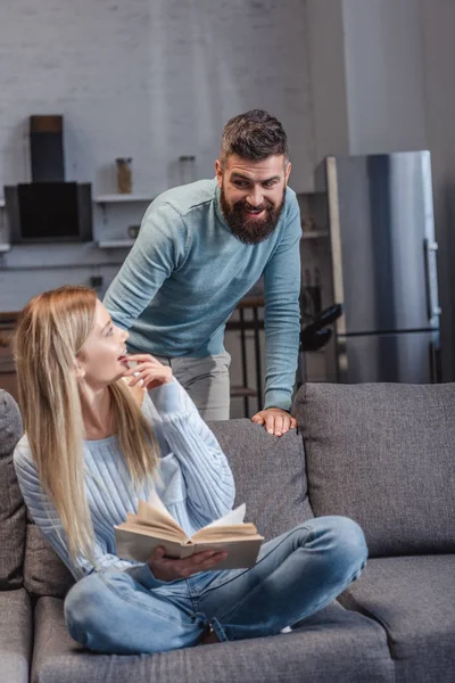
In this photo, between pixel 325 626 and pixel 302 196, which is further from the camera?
pixel 302 196

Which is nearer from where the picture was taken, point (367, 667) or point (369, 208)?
point (367, 667)

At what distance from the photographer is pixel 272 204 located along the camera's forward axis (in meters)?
2.56

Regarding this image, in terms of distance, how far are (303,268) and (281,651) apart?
6.54 meters

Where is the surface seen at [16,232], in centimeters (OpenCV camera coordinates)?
(-177, -91, 814)

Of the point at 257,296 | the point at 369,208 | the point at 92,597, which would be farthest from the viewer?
the point at 257,296

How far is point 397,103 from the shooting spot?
24.1ft

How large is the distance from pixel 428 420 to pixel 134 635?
112 centimetres

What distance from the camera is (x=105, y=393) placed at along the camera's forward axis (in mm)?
2119

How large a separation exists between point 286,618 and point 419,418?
0.86 metres

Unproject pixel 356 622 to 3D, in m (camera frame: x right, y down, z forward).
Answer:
(0.27, 0.58, 2.02)

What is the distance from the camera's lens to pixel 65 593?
2367 millimetres

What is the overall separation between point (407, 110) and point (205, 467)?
5.79 metres

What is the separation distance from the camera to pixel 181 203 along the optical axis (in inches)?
107

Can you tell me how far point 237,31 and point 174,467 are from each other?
7.22 meters

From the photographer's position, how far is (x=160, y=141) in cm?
854

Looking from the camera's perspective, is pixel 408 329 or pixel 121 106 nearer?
pixel 408 329

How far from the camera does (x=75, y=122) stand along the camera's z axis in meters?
8.41

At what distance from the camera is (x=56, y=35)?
8422mm

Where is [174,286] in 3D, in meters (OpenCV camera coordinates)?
(-0.15, -0.16, 2.82)

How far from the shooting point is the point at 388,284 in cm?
638

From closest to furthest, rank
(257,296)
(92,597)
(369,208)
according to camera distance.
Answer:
(92,597) < (369,208) < (257,296)

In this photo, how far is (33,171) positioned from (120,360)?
6375 mm
